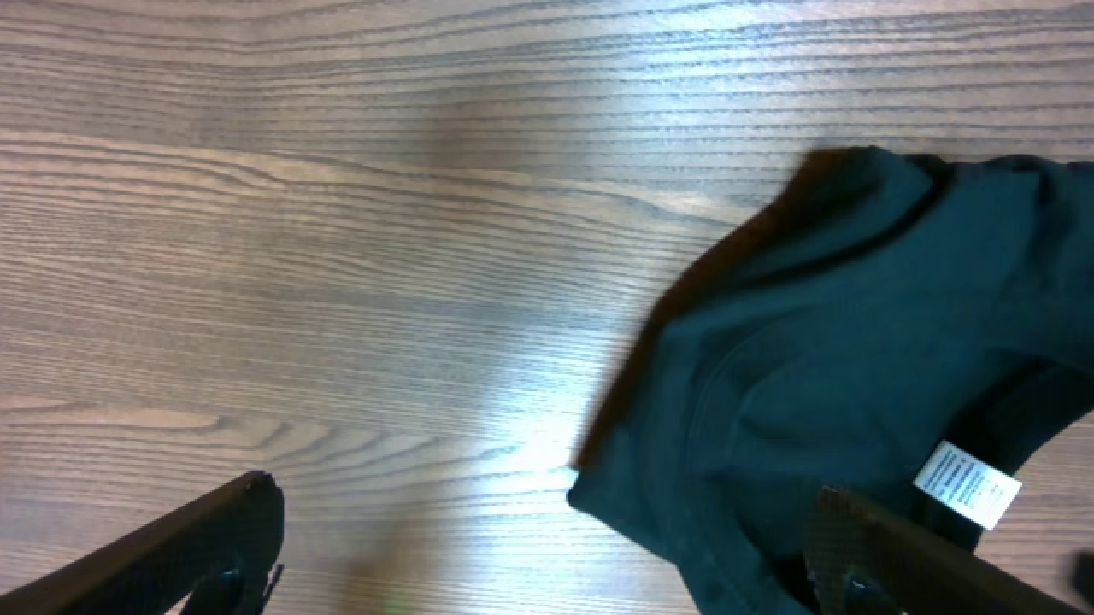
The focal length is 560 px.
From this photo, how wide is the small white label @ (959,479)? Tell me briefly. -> Maybe 2.9 centimeters.
